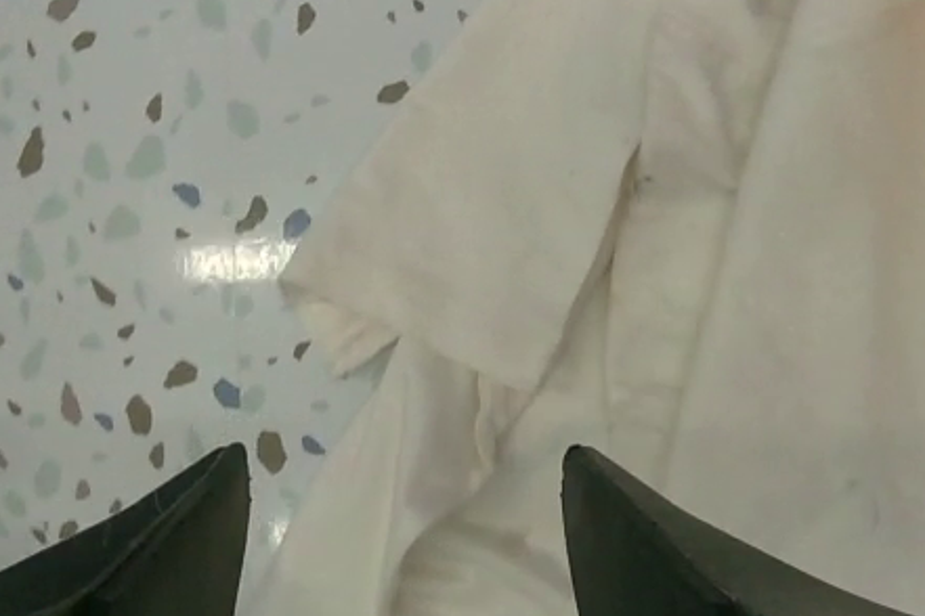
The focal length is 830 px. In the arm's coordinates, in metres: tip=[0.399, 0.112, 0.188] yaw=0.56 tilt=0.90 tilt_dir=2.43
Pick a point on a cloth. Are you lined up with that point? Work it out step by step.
Cloth: pixel (733, 156)
Spot straight below the gripper: (571, 399)
Offset right in the picture ≈ 0.057 m
Offset up in the picture ≈ 0.088 m
Picture right, in the arm's axes = (cos(yaw), sin(yaw)) = (cos(0.56), sin(0.56)) = (0.847, 0.531)
Picture up, in the arm's axes = (-sin(yaw), cos(yaw)) = (-0.531, 0.847)
Move = offset right × picture right + offset up × picture up = 0.057 × (0.847, 0.531) + 0.088 × (-0.531, 0.847) = (0.002, 0.105) m
Goal = tip + move = (0.399, 0.112) + (0.002, 0.105) = (0.401, 0.217) m
Length of the move = √(0.002² + 0.105²) = 0.105 m
Lined up (within 0.02 m)? 0.105 ≥ 0.02, so no
